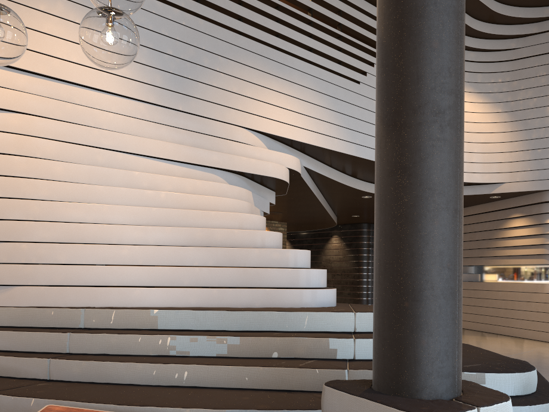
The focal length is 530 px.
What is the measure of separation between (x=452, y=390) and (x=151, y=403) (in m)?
1.95

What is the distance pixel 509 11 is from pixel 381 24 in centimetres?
812

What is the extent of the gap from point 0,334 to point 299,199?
6.07m

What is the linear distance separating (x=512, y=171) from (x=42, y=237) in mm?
8019

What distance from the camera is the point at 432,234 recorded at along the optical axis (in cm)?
213

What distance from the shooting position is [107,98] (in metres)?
5.06

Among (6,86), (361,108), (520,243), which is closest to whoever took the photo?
(6,86)

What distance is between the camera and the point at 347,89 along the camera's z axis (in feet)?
24.8

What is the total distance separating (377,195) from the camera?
2.31m

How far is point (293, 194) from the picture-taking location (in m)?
8.89

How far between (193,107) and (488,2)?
19.3 feet

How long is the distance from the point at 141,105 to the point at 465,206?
26.9ft

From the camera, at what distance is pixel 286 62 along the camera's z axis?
6.76 meters

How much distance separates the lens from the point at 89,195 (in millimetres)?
4691

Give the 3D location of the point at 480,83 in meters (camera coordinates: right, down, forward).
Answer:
(3.70, -2.17, 9.78)

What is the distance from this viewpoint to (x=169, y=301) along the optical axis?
14.3ft

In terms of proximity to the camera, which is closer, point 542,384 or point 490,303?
point 542,384

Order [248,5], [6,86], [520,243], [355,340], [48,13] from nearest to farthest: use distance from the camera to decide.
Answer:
1. [355,340]
2. [6,86]
3. [48,13]
4. [248,5]
5. [520,243]

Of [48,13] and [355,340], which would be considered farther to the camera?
[48,13]

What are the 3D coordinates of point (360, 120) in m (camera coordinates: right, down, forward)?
(1.22, -1.21, 7.71)

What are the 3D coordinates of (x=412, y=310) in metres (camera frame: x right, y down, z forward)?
(0.56, 0.42, 2.10)

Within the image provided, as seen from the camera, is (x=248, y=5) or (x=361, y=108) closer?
(x=248, y=5)

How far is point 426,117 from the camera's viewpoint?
7.19 feet
